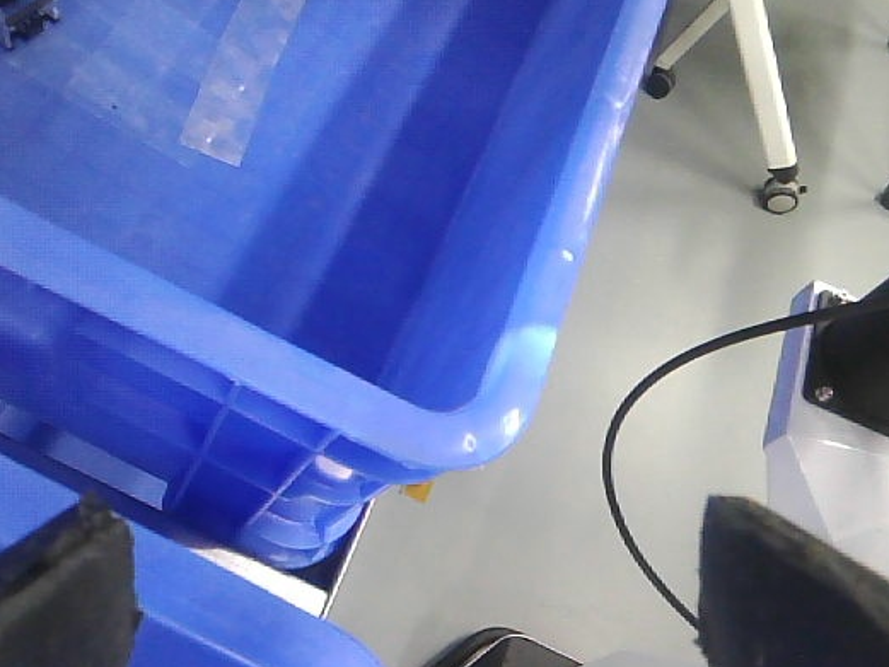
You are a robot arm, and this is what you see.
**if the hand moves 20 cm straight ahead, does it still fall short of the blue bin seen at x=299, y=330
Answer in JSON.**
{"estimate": true}

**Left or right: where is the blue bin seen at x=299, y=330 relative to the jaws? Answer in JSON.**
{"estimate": "left"}

